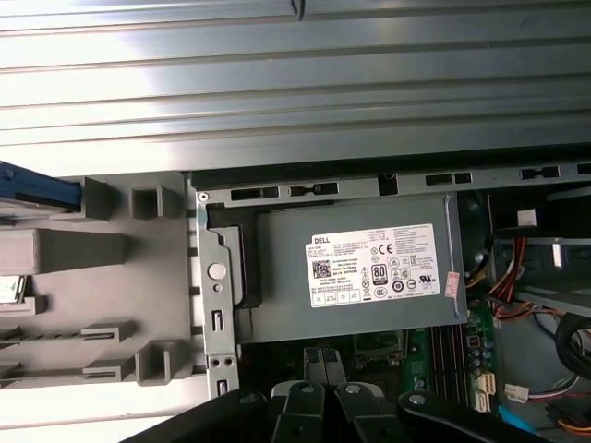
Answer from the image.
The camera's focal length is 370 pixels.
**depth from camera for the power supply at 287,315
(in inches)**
I'd estimate 8.4 inches.

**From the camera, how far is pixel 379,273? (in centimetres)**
Around 21.7 centimetres.

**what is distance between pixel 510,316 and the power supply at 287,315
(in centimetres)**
The distance is about 25.1 centimetres.

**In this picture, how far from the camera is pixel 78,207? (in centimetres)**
I'd estimate 32.7 centimetres.

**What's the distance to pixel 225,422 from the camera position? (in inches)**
3.7 inches, roughly.

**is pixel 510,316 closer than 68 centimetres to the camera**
yes

